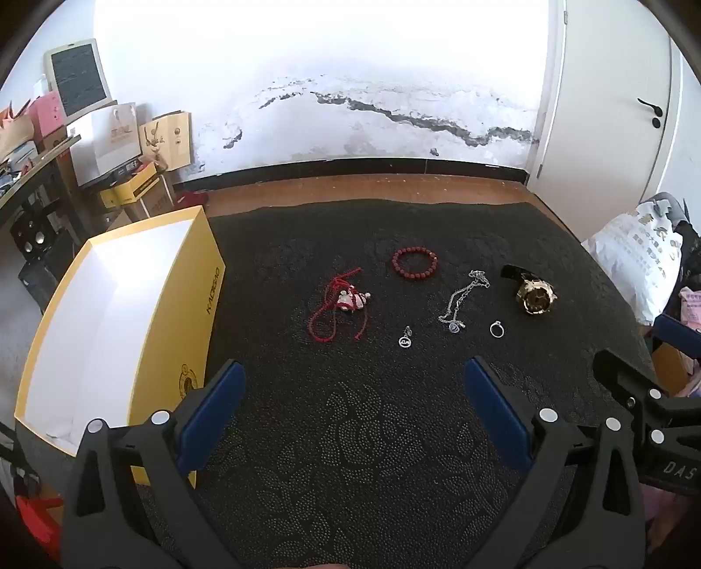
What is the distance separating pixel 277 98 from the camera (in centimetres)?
117.8

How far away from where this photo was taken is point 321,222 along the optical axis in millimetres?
440

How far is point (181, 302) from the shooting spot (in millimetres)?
224

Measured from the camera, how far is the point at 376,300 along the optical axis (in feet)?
1.070

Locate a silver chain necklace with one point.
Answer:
(455,326)

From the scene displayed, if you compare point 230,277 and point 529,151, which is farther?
point 529,151

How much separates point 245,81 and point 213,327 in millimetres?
1452

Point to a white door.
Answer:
(604, 110)

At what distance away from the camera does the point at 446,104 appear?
1.256 metres

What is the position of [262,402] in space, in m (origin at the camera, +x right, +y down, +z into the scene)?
(-0.088, 0.117, 0.236)

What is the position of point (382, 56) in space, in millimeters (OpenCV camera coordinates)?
(164, -1220, 1048)

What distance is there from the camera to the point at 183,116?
107.5cm

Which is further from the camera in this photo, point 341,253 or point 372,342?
point 341,253

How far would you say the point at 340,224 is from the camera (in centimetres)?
43.5

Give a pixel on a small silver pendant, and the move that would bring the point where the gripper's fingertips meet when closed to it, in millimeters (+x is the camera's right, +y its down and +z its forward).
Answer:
[405, 340], offset (59, 27, 155)

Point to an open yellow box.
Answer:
(110, 324)

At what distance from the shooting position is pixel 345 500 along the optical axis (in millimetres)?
173

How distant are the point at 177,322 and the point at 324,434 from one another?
172mm

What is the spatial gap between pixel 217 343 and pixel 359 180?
1418 millimetres

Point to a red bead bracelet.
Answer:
(415, 261)

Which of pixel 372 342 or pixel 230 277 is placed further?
pixel 230 277

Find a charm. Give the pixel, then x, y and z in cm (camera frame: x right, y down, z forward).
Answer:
(352, 300), at (0.1, 1.8, 31.0)

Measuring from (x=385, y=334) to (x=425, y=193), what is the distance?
4.282 ft
